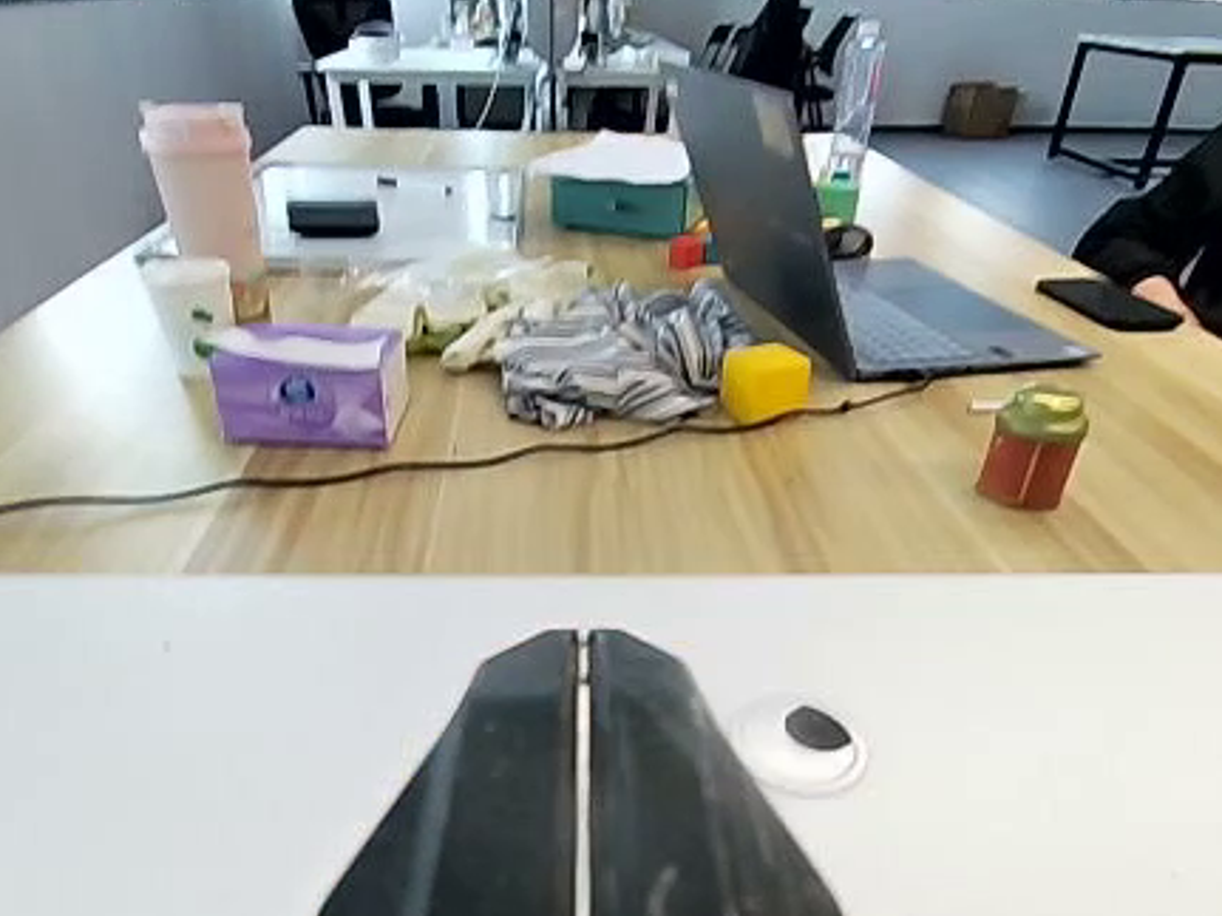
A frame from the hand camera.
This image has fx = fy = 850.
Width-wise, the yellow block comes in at 2.6 inches.
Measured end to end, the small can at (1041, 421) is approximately 3.0 inches.
